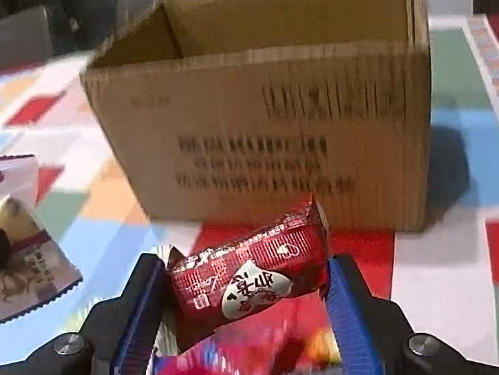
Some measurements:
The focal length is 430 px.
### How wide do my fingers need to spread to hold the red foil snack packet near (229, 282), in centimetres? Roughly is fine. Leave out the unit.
2

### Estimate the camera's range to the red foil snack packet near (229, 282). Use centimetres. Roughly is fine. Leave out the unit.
12

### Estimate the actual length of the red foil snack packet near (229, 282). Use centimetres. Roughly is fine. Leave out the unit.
5

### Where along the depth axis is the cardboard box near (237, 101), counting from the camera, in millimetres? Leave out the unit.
255

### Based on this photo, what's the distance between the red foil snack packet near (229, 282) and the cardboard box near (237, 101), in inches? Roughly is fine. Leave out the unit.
6

